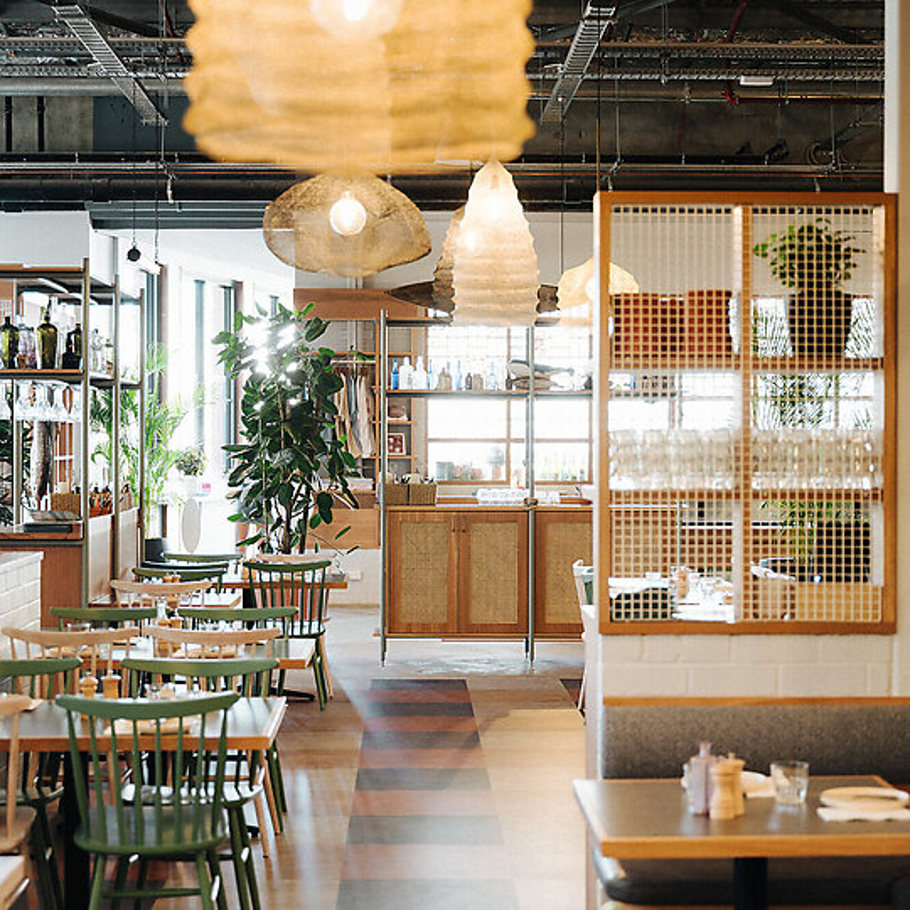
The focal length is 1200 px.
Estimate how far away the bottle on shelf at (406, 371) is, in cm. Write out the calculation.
Endpoints: (406, 356), (405, 390)
Actual size ≈ 31.4 cm
Apparent size = √((406 - 405)² + (390 - 356)²) = 34 px
Depth = focal length × actual size / apparent size = 1200 × 31.4 / 34 = 1108.2 cm
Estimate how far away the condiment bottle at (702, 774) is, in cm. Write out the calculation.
Endpoints: (705, 741), (695, 815)
Actual size ≈ 20.0 cm
Apparent size = √((705 - 695)² + (815 - 741)²) = 75 px
Depth = focal length × actual size / apparent size = 1200 × 20.0 / 75 = 320.0 cm
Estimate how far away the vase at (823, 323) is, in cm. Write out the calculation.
Endpoints: (819, 289), (819, 358)
Actual size ≈ 23.6 cm
Apparent size = 358 - 289 = 69 px
Depth = focal length × actual size / apparent size = 1200 × 23.6 / 69 = 410.4 cm
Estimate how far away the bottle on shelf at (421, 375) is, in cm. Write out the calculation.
Endpoints: (419, 355), (420, 390)
Actual size ≈ 32.0 cm
Apparent size = √((420 - 419)² + (390 - 355)²) = 35 px
Depth = focal length × actual size / apparent size = 1200 × 32.0 / 35 = 1097.1 cm
